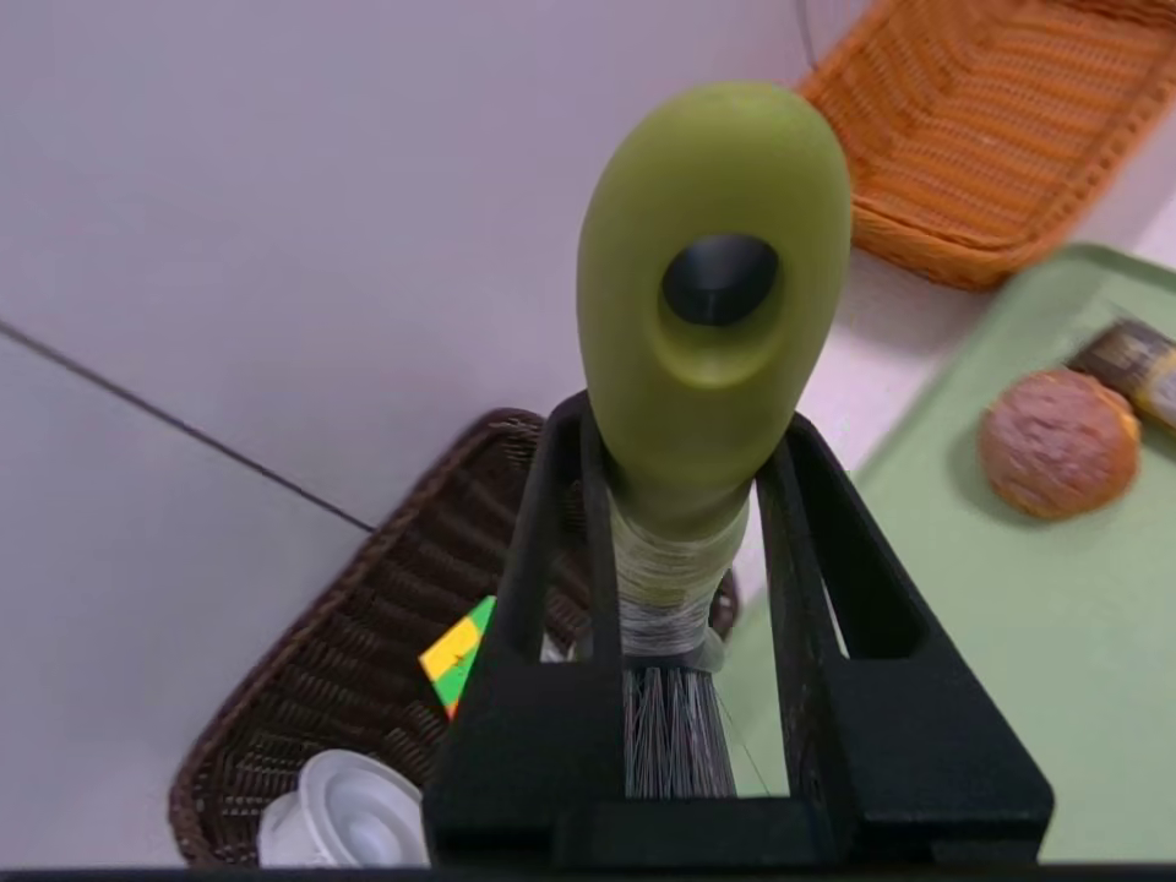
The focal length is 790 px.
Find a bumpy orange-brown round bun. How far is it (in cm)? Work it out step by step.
Position in the image: (1059, 426)
Edge pixels: (1036, 374), (1083, 512)
Apparent size = sqrt((1083 - 1036)^2 + (512 - 374)^2) = 146 px
Real size ≈ 7.2 cm
Depth = focal length * real size / apparent size = 790 * 7.2 / 146 = 39.0 cm
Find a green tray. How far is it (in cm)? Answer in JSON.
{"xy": [1172, 626], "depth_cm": 37.4}
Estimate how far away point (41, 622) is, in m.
0.345
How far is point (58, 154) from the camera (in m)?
0.262
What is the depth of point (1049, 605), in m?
0.398
